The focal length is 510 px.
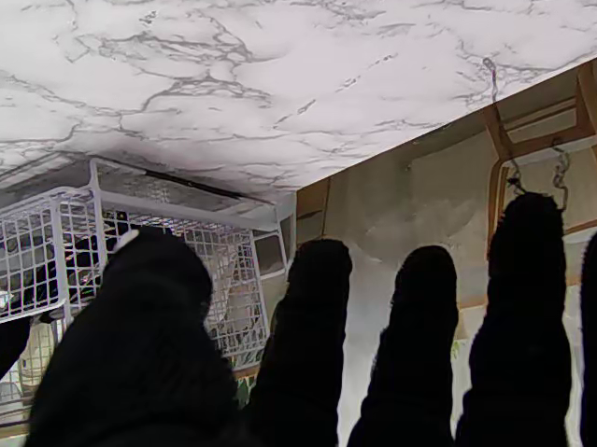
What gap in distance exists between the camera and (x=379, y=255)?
784mm

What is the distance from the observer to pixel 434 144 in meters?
0.77

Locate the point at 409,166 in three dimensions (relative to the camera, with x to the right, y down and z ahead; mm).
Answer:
(178, -90, 792)

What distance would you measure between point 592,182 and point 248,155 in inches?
16.00

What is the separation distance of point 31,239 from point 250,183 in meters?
0.19

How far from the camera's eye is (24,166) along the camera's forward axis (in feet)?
1.31

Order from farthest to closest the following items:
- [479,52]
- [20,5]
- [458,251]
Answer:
[458,251], [479,52], [20,5]

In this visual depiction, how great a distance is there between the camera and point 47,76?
286 mm

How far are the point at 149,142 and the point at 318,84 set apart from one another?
133 millimetres

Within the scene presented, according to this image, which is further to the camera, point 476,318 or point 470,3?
point 476,318

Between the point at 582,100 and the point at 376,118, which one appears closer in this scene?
the point at 376,118

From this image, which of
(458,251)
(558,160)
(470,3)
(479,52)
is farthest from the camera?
(458,251)

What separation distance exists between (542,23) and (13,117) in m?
0.32

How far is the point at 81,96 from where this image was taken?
31.2 cm

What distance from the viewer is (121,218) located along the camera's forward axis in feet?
1.51

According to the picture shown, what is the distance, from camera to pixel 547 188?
0.60 m

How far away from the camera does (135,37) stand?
0.861 feet

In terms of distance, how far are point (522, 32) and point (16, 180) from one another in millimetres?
382

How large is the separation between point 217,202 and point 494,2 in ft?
1.12

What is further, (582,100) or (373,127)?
(582,100)

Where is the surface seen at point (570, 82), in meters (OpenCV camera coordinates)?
(0.363, -0.189, 0.628)

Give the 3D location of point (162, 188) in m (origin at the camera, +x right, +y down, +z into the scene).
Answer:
(-0.114, -0.031, 0.467)

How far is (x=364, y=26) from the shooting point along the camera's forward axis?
275 mm
